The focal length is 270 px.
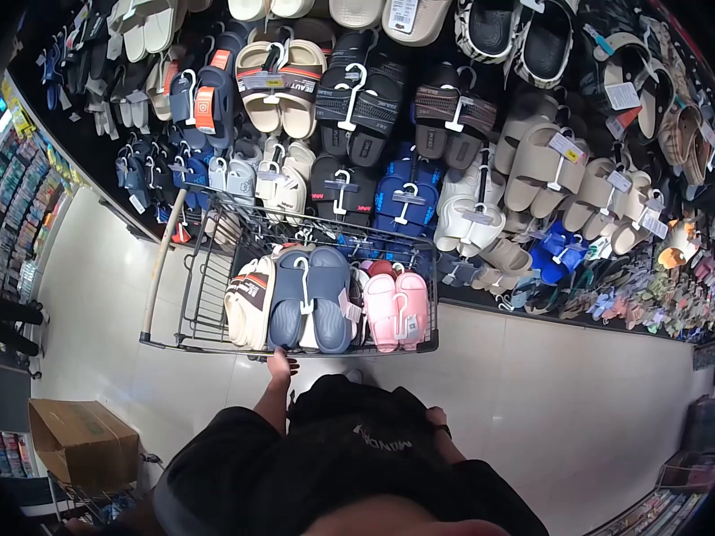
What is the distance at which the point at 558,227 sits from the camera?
32.42 inches

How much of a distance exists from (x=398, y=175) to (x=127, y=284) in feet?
6.67

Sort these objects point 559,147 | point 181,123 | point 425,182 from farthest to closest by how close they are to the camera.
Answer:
point 425,182, point 181,123, point 559,147

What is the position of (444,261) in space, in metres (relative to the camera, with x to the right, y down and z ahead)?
(0.382, -0.026, 1.160)

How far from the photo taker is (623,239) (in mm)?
582

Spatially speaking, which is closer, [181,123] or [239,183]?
[181,123]

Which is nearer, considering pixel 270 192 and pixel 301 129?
pixel 301 129

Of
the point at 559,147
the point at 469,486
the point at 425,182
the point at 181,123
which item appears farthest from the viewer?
the point at 425,182

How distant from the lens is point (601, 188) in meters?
0.47

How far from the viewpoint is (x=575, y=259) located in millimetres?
810

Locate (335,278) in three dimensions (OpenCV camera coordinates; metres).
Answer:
(-0.055, 0.025, 0.696)

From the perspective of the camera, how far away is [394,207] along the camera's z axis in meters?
0.86

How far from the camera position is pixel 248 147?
2.733 feet

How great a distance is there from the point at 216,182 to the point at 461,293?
4.668 ft

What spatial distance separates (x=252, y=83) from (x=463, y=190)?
0.70 meters

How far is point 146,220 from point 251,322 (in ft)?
3.98

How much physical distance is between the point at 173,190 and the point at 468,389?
1.81 m

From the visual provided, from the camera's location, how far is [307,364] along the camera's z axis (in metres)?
1.37

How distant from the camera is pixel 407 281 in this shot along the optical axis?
0.84 m

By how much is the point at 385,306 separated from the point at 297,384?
682 millimetres

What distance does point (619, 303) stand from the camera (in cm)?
102.6

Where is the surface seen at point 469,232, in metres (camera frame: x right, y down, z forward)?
(0.367, -0.117, 0.843)

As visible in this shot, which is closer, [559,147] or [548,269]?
[559,147]
